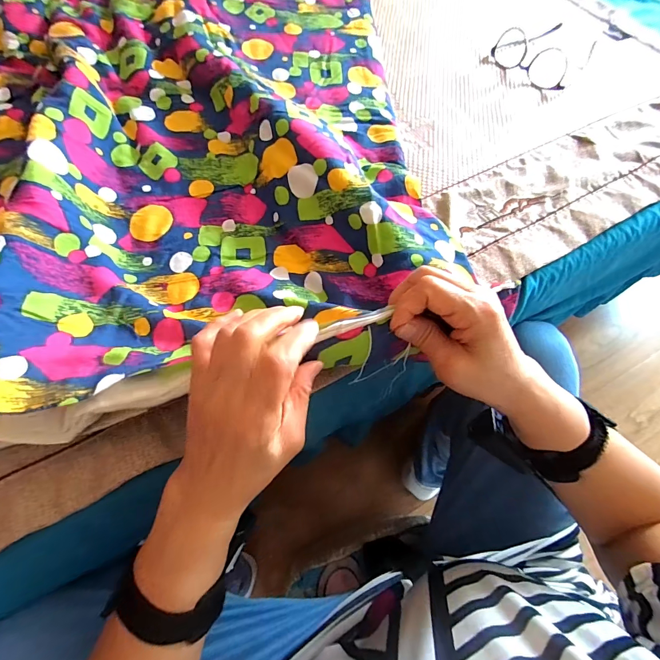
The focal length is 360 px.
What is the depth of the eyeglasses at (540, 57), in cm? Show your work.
Opposite edges: (506, 28), (579, 75)
Real span: about 13.7 cm
Span in the image = sqrt((579 - 506)^2 + (75 - 28)^2) = 87 px
Distance from the camera = focal length * real span / span in the image = 360 * 13.7 / 87 = 56.7 cm
